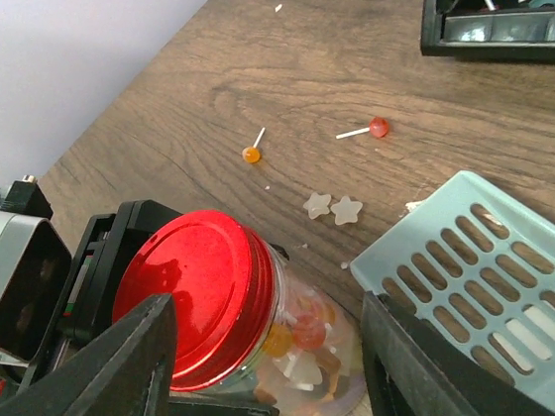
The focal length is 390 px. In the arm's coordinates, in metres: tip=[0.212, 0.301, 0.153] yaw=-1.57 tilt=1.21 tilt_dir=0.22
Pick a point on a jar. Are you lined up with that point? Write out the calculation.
Jar: pixel (265, 337)
Where the gripper would land, going straight down: (409, 413)
Offset right in the picture ≈ -0.019 m
Offset up in the picture ≈ 0.007 m
Picture right, in the arm's axes = (cos(yaw), sin(yaw)) = (cos(-1.57), sin(-1.57)) = (0.001, -1.000)
Picture up, in the arm's axes = (-sin(yaw), cos(yaw)) = (1.000, 0.001)
Move = offset right × picture right + offset up × picture up = -0.019 × (0.001, -1.000) + 0.007 × (1.000, 0.001) = (0.007, 0.019) m
New position = tip + move = (0.212, 0.301) + (0.007, 0.019) = (0.219, 0.320) m
Distance to move = √(0.007² + 0.019²) = 0.02025 m
Lined up (within 0.02 m)? 0.02025 ≥ 0.02, so no
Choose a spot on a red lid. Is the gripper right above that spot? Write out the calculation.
Red lid: pixel (205, 260)
Where the gripper would land, going straight down: (409, 413)
Offset right in the picture ≈ -0.034 m
Offset up in the picture ≈ 0.032 m
Picture right, in the arm's axes = (cos(yaw), sin(yaw)) = (cos(-1.57), sin(-1.57)) = (0.001, -1.000)
Picture up, in the arm's axes = (-sin(yaw), cos(yaw)) = (1.000, 0.001)
Move = offset right × picture right + offset up × picture up = -0.034 × (0.001, -1.000) + 0.032 × (1.000, 0.001) = (0.032, 0.034) m
New position = tip + move = (0.212, 0.301) + (0.032, 0.034) = (0.244, 0.335) m
Distance to move = √(0.032² + 0.034²) = 0.047 m
Lined up (within 0.02 m)? 0.047 ≥ 0.02, so no
